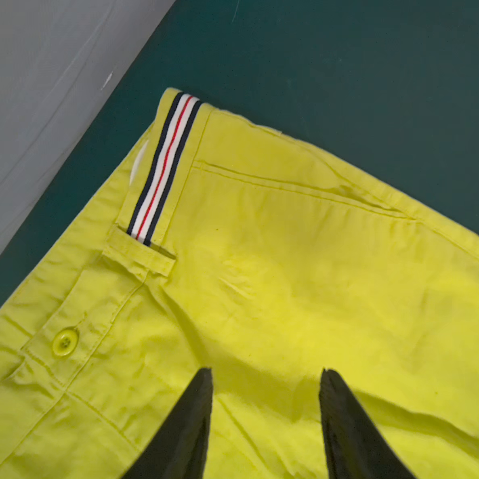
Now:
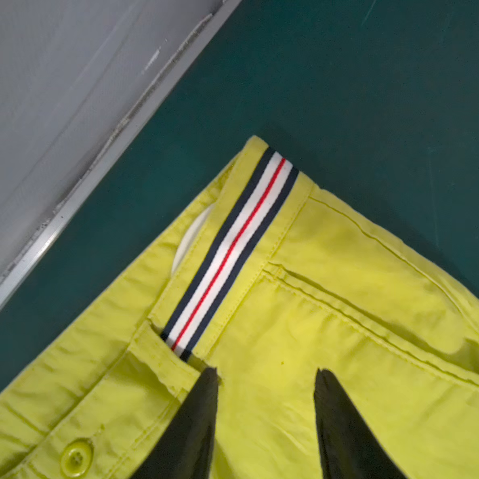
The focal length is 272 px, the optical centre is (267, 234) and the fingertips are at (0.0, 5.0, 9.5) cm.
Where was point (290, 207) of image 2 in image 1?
[200, 119]
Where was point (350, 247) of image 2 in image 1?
[244, 137]
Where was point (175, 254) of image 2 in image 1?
[130, 174]
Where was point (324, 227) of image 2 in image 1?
[224, 127]
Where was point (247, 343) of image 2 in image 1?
[189, 220]
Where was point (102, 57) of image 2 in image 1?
[72, 74]
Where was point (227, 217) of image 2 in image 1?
[160, 137]
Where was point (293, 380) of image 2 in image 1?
[228, 242]
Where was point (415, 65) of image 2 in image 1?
[266, 35]
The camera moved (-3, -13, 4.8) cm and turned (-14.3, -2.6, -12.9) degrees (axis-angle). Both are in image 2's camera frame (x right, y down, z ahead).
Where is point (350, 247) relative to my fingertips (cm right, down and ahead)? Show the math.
Match in image 1: (244, 137)
Lens distortion: small
Without the rotation = (244, 137) rotated by (14.3, 2.6, 12.9) degrees = (288, 50)
Parallax in y = 50 - 247 = -197 px
Pixels from centre = 50 - 234 = -184 px
Depth = (focal length * move down - pixels from centre * move ahead) / parallax = (272 * (-13) - (-184) * 4.8) / (-197) = (-3536 - (-883.2)) / (-197) = -2652.8 / (-197) = 13.5 cm
Right of the camera = (x - centre x) * depth / focal length = (350 - 267) * 13.5 / 272 = 4.1 cm
Down from the camera = (y - centre y) * depth / focal length = (247 - 234) * 13.5 / 272 = 0.6 cm
Offset = (right, down, depth) - fingertips = (4.1, 0.6, 13.5) - (0.0, 5.0, 9.5) = (4.1, -4.4, 4.0) cm
Between the fingers? no
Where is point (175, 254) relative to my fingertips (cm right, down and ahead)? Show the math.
Match in image 1: (130, 174)
Lens distortion: small
Without the rotation = (130, 174) rotated by (14.3, 2.6, 12.9) degrees = (158, 68)
Parallax in y = 68 - 254 = -186 px
Pixels from centre = 68 - 234 = -166 px
Depth = (focal length * move down - pixels from centre * move ahead) / parallax = (272 * (-13) - (-166) * 4.8) / (-186) = (-3536 - (-796.8)) / (-186) = -2739.2 / (-186) = 14.7 cm
Right of the camera = (x - centre x) * depth / focal length = (175 - 267) * 14.7 / 272 = -5.0 cm
Down from the camera = (y - centre y) * depth / focal length = (254 - 234) * 14.7 / 272 = 1.1 cm
Offset = (right, down, depth) - fingertips = (-5.0, 1.1, 14.7) - (0.0, 5.0, 9.5) = (-5.0, -3.9, 5.2) cm
Between the fingers? no
